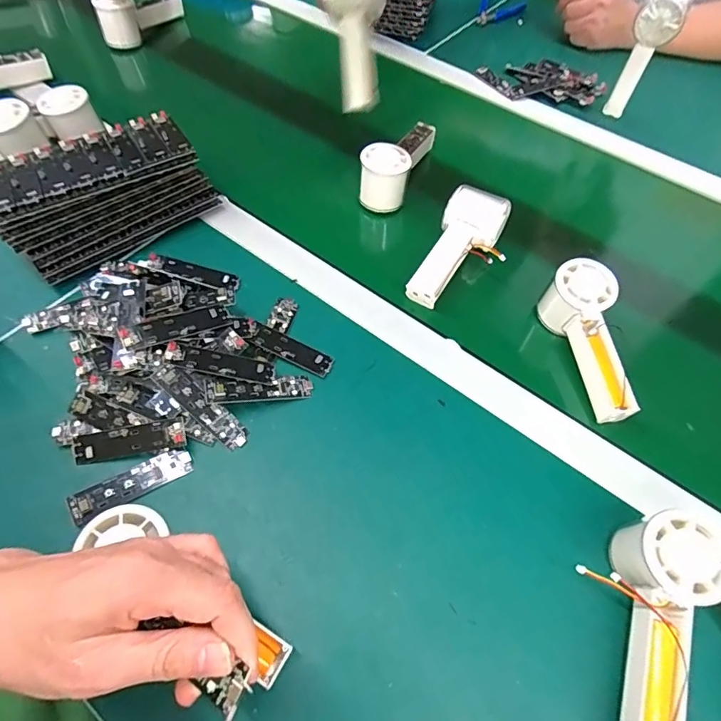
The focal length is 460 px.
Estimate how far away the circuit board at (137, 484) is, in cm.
36.7
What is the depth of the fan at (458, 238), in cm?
50.0
